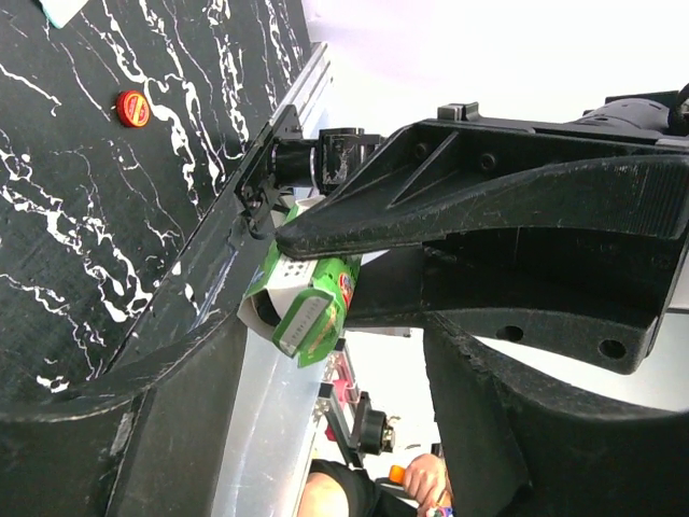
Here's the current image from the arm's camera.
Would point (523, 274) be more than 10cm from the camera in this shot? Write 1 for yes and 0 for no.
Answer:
1
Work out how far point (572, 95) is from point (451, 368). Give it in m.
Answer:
0.739
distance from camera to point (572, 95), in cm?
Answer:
68.5
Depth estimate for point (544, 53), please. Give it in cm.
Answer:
64.6
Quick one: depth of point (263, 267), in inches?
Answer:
5.6
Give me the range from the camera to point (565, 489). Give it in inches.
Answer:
2.4
